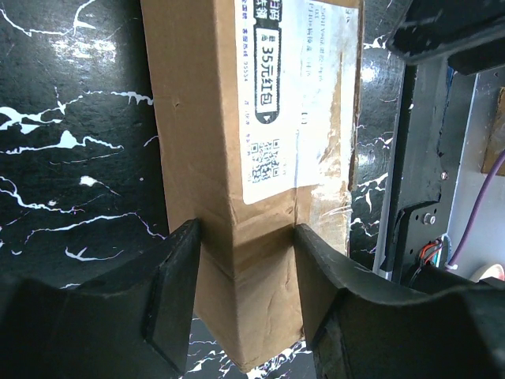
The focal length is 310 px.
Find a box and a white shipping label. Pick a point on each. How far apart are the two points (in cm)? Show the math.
Box: at (255, 78), depth: about 10.8 cm
White shipping label: at (297, 45), depth: about 11.5 cm
Offset in the image plane: about 2.2 cm
Depth offset = 11.5 - 10.8 = 0.7 cm
Total distance = sqrt(offset in the image plane^2 + depth offset^2) = sqrt(2.2^2 + 0.7^2) = 2.3 cm
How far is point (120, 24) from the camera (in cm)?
14.4
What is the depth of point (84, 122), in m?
0.145
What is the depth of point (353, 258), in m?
0.297
